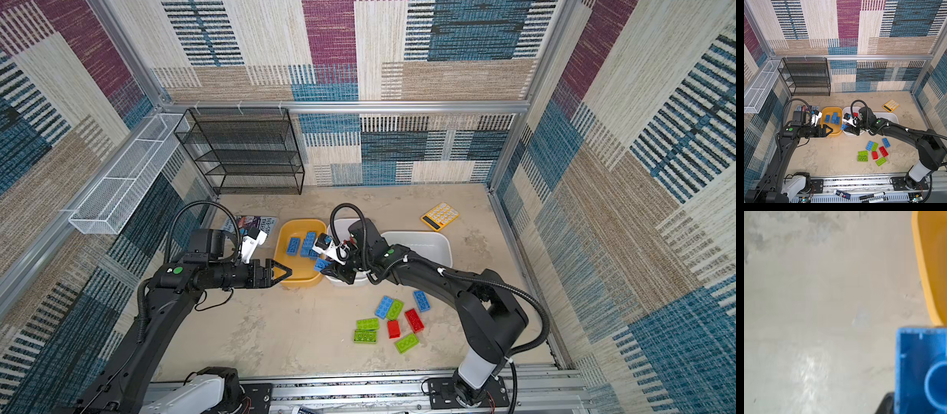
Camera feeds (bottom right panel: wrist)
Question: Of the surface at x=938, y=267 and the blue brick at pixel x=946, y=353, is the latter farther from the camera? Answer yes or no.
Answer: no

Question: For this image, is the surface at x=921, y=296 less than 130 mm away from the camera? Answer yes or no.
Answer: no

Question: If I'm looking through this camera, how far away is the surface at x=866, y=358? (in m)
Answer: 0.269

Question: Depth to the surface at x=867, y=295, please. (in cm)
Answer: 28.8

